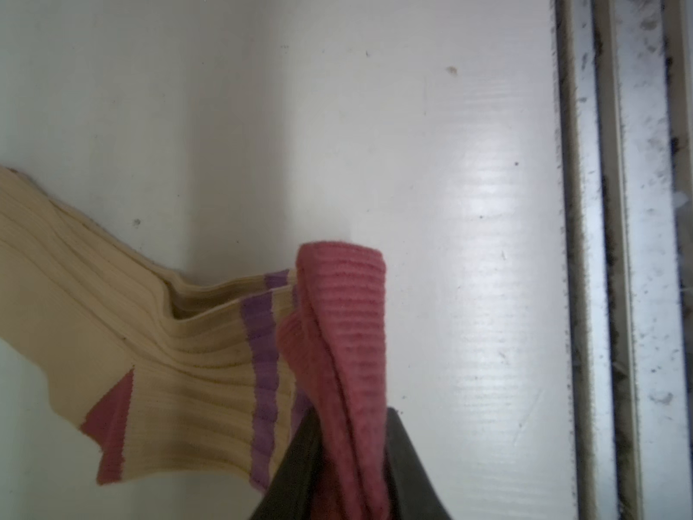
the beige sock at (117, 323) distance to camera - 15.5 cm
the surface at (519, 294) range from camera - 13.6 cm
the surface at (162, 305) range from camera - 15.0 cm
